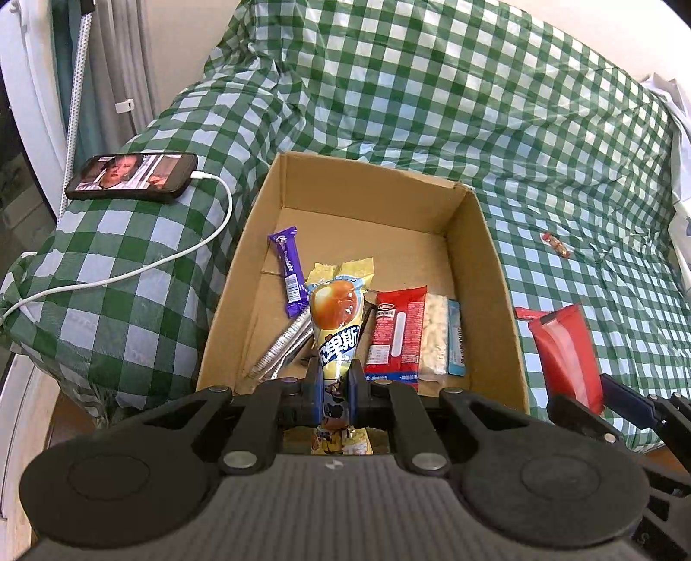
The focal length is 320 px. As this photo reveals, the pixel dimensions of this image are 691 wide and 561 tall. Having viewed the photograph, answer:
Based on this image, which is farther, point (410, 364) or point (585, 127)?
point (585, 127)

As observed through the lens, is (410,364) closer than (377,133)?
Yes

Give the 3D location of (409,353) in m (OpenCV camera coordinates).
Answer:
(0.076, 0.068, 0.321)

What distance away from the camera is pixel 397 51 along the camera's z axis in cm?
50.6

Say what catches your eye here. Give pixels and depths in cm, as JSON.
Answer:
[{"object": "red-and-white packet", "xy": [397, 334], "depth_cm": 34.1}, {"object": "yellow cone-shaped snack packet", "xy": [336, 321], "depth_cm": 14.4}, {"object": "blue bar", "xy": [454, 338], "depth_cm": 36.5}, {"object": "silver-wrapped stick", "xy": [283, 347], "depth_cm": 32.7}, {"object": "purple bar", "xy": [287, 272], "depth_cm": 37.3}, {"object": "cardboard box", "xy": [503, 302], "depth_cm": 30.0}]

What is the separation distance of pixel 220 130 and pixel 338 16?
370 mm

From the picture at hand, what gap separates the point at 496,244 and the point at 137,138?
1.971ft

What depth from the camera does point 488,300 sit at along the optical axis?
0.332m

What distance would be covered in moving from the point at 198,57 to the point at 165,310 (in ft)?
2.711

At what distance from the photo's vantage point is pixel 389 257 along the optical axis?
1.449 feet

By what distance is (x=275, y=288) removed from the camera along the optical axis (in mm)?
385

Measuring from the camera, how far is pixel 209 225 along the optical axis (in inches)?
12.97

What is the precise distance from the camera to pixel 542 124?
1.794ft

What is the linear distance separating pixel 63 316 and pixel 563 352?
34.3cm

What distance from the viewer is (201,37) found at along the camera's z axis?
2.051 ft

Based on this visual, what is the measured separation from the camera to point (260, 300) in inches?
14.64

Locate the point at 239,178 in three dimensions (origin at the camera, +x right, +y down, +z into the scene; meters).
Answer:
(-0.128, -0.146, 0.395)

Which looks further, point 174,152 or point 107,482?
point 174,152
